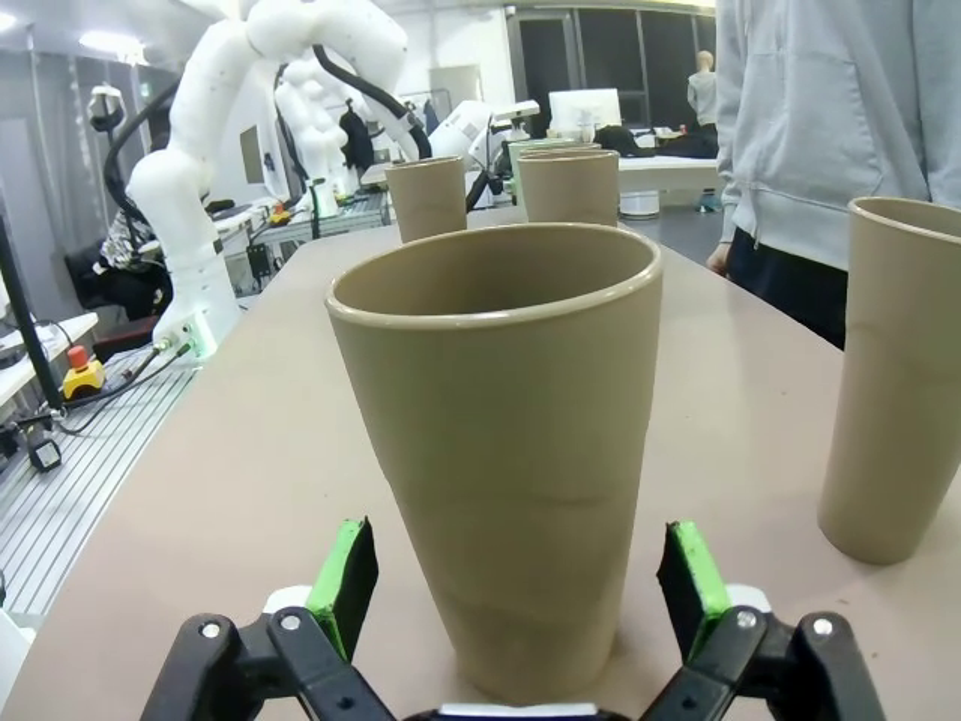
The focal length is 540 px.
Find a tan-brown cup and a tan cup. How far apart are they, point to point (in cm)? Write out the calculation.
Tan-brown cup: at (499, 346), depth ≈ 10.7 cm
Tan cup: at (895, 451), depth ≈ 18.2 cm
Offset in the image plane ≈ 17.6 cm
Depth offset = 18.2 − 10.7 = 7.5 cm
Distance = √(offset in the image plane² + depth offset²) = √(17.6² + 7.5²) = 19.1 cm
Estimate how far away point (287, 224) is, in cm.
237.8
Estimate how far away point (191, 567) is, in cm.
27.2
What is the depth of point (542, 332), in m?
0.107
